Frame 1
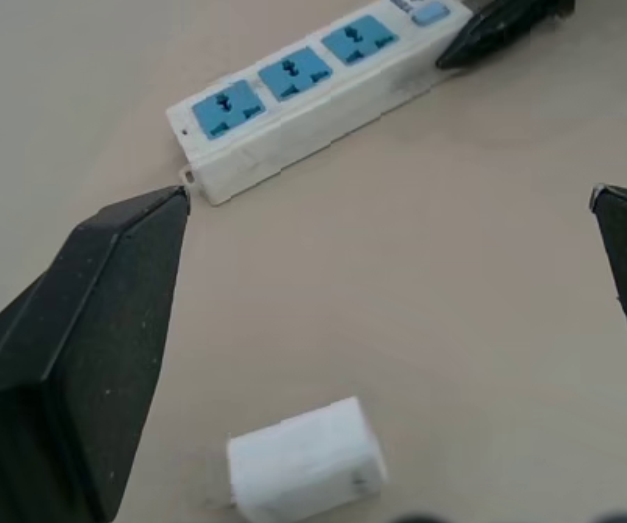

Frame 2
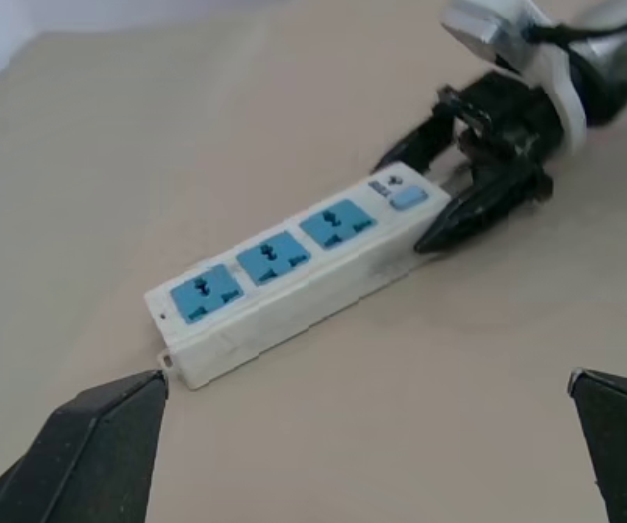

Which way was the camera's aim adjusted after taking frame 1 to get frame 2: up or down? Up.
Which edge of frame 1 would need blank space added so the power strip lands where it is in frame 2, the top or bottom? Top.
